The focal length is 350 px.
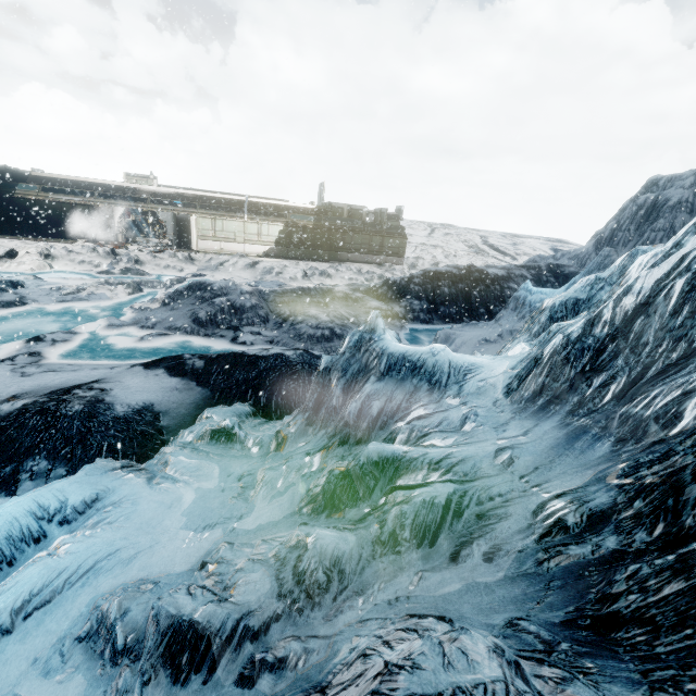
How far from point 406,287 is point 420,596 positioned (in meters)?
19.2

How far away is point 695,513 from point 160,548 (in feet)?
15.2

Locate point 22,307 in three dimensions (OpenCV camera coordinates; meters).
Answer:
(-13.32, -1.67, 14.23)

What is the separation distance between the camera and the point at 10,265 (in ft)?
65.7

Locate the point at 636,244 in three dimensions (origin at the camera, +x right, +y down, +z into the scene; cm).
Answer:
(2292, -824, 2762)

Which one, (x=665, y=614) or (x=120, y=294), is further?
(x=120, y=294)

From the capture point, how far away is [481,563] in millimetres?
2166

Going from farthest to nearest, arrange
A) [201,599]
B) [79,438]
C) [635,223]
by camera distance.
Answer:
[635,223]
[79,438]
[201,599]

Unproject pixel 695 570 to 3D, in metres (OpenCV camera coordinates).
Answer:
(1.26, 0.80, 1.26)

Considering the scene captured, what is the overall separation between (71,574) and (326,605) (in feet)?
10.7

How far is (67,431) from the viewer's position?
6.38m

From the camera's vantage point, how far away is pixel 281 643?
7.93 feet

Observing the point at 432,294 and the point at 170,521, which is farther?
the point at 432,294

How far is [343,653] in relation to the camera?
2.14 meters

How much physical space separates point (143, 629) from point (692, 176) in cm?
4019

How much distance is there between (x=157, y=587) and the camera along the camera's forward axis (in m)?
3.39

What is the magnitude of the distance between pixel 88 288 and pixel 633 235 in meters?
38.2

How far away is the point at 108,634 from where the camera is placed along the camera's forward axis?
3.09 meters

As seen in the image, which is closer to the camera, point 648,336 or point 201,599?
point 648,336

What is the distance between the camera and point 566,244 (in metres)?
62.5

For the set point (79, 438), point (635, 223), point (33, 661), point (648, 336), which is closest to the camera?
point (648, 336)

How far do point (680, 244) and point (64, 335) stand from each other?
49.2 feet

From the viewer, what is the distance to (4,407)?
6.98 m
